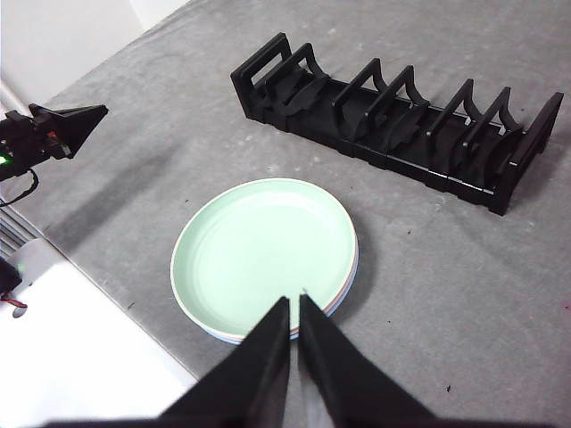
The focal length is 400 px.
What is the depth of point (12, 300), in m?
0.50
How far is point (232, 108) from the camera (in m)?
0.67
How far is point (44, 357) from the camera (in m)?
0.45
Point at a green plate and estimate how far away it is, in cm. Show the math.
Position in the image: (265, 254)
Edges: (170, 270), (358, 250)
Size in pixels = sqrt((358 - 170)^2 + (270 - 250)^2) = 189 px
True size: about 20.4 cm
Distance from the camera = focal length * true size / size in pixels = 400 * 20.4 / 189 = 43.2 cm
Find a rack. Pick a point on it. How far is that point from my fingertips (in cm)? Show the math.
Where the fingertips would meet: pixel (295, 309), depth: about 12.3 cm
Rack: pixel (393, 117), depth: about 53.3 cm
Forward = object depth - fingertip depth = 53.3 - 12.3 = 41.0 cm
Right of the fingertips: about 13.2 cm
Down from the fingertips: about -15.6 cm
Total distance = sqrt(forward^2 + right^2 + down^2) = sqrt(41.0^2 + 13.2^2 + (-15.6)^2) = 45.8 cm
